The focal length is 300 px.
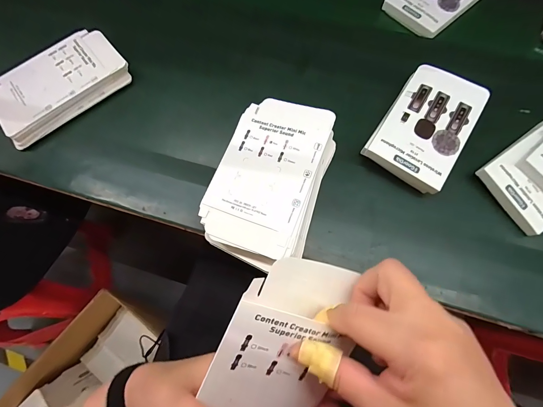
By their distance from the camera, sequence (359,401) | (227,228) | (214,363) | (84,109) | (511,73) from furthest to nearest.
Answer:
1. (511,73)
2. (84,109)
3. (227,228)
4. (214,363)
5. (359,401)

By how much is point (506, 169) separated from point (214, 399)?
1.384ft

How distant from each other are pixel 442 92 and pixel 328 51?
200mm

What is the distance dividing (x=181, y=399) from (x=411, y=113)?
40.2 cm

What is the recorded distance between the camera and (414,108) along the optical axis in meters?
0.397

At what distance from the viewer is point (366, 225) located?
15.48 inches

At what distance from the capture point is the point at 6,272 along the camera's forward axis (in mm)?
565

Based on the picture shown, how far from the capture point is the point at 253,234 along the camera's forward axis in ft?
1.108

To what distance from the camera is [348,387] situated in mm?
177

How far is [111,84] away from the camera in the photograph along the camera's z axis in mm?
460

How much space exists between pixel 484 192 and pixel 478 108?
4.38 inches

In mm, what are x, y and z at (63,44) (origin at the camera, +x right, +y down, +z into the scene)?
(-334, -255, 475)

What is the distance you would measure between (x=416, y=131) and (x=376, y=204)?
0.108 meters

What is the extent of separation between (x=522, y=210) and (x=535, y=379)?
3.201ft

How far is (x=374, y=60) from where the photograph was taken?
1.702 ft

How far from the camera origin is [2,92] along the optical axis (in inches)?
17.59

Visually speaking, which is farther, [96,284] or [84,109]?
[96,284]

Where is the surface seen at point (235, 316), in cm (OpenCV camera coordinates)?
(-2.3, 7.1, 18.7)

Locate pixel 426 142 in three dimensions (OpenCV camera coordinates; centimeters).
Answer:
(20.0, -7.8, 38.3)

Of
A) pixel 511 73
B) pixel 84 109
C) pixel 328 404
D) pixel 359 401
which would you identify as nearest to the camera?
pixel 359 401

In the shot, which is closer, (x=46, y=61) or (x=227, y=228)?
(x=227, y=228)

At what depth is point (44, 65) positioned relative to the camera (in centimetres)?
46.0

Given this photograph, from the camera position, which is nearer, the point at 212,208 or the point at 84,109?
the point at 212,208
